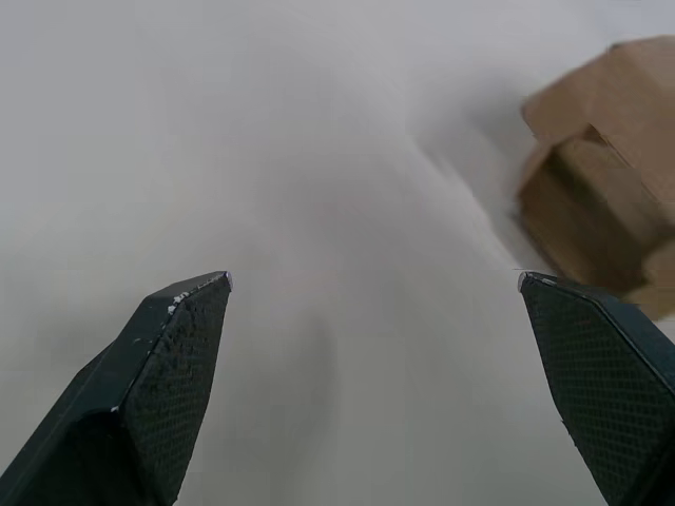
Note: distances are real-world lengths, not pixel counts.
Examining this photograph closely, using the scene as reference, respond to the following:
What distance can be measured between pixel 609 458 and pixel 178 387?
7.2 cm

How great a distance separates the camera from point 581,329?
7.5 cm

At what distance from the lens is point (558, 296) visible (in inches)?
3.30

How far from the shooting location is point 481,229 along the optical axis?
0.203 metres

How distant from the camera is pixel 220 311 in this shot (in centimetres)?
9.4

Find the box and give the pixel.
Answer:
(606,174)

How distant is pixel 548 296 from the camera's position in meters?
0.088

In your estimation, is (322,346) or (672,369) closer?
(672,369)

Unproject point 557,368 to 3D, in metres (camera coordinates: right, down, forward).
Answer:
(0.045, 0.024, 0.085)

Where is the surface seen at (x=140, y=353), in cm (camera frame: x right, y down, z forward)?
(-2.9, 1.5, 6.1)

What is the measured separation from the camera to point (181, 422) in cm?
7.1

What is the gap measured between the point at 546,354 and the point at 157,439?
0.257 feet

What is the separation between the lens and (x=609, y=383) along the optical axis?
0.067 m

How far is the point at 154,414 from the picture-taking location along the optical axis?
0.062m

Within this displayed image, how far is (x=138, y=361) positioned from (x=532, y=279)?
8.4cm

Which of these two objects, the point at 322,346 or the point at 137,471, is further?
the point at 322,346
